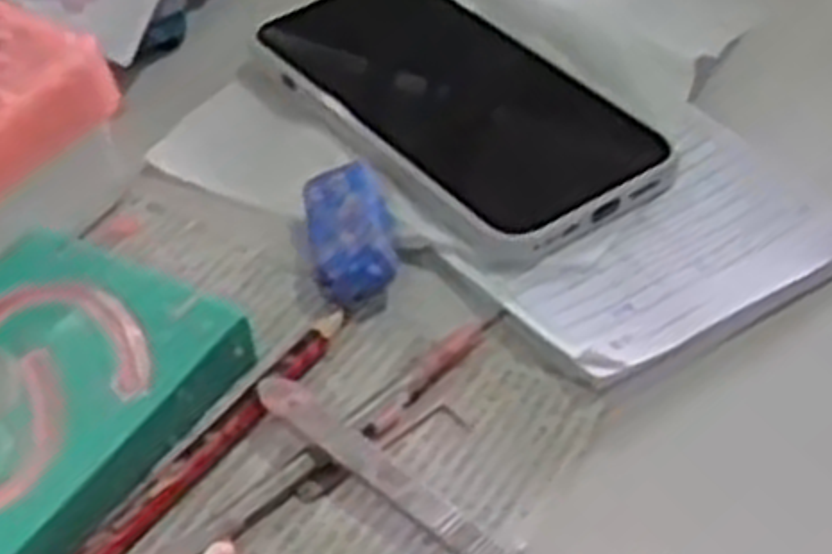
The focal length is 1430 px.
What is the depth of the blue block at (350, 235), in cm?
42.3
